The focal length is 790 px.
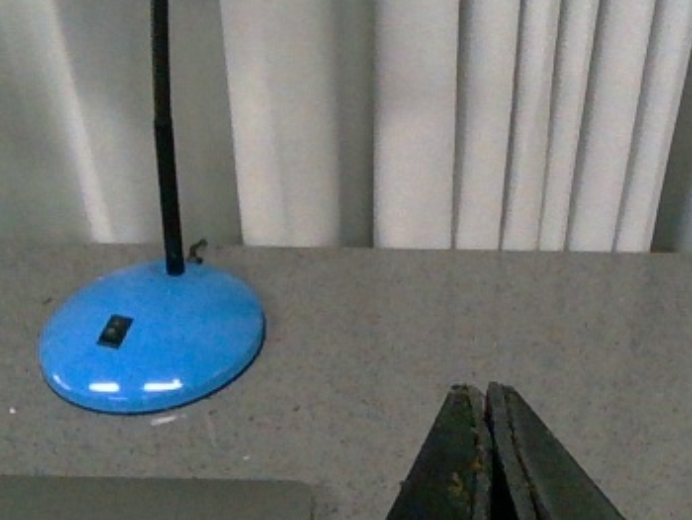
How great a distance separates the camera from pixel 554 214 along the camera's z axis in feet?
1.907

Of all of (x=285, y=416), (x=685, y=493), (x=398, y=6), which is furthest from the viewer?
(x=398, y=6)

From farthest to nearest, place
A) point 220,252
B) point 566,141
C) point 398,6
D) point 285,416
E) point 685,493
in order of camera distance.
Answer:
point 220,252, point 566,141, point 398,6, point 285,416, point 685,493

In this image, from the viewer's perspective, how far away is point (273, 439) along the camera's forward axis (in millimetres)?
444

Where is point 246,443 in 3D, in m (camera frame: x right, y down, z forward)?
(-0.054, 0.101, 0.442)

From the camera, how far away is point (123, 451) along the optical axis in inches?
17.32

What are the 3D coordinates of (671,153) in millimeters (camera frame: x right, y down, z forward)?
(245, -80, 575)

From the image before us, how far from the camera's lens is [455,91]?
20.55 inches

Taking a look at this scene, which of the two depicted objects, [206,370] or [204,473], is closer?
[204,473]

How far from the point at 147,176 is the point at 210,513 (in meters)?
0.293

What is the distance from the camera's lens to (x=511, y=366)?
1.599 ft

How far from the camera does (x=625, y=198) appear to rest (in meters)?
0.571

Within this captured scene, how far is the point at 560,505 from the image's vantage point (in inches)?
2.94

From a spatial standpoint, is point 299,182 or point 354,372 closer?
point 354,372

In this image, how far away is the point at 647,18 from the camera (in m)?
0.479

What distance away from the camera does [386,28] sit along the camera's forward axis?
0.510 metres

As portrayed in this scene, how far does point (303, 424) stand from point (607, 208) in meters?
0.281

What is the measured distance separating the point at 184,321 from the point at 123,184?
0.504 ft

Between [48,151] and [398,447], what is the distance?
0.377 meters

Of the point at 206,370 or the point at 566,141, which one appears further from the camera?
the point at 566,141

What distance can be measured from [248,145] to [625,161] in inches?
10.61

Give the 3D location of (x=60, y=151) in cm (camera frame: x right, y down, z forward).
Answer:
(-21.4, -8.2, 60.2)

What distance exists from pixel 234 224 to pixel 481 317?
0.214m
